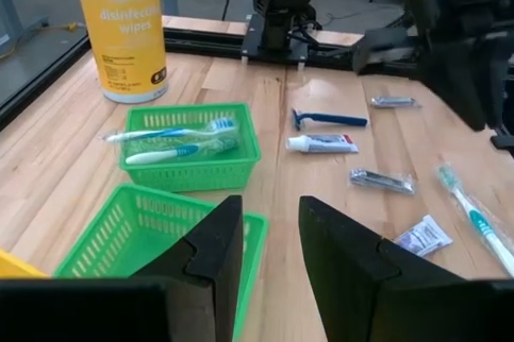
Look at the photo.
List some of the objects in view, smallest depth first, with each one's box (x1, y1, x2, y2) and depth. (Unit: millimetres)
- green plastic basket: [53, 184, 268, 340]; 360 mm
- white toothpaste tube: [395, 215, 452, 257]; 360 mm
- green plastic basket: [120, 103, 261, 192]; 385 mm
- toothbrush: [104, 118, 236, 143]; 430 mm
- toothbrush: [126, 138, 237, 165]; 434 mm
- white toothpaste tube: [286, 135, 359, 153]; 460 mm
- blue razor: [293, 109, 368, 131]; 515 mm

